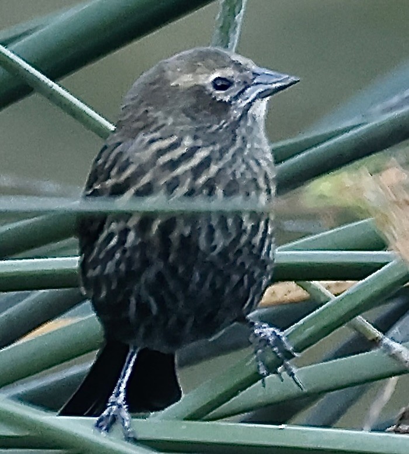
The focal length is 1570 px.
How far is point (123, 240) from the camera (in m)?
0.448
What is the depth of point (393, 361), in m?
0.366
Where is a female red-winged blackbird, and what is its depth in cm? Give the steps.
Position in the image: (177, 252)
Edge pixels: (124, 430), (221, 50)
Size in pixels = √((221 − 124)² + (430 − 50)²) = 392 px
True size ≈ 11.3 cm
Distance from the camera = focal length × true size ÷ size in pixels = 1570 × 11.3 ÷ 392 = 45.3 cm
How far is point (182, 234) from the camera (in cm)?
44.0
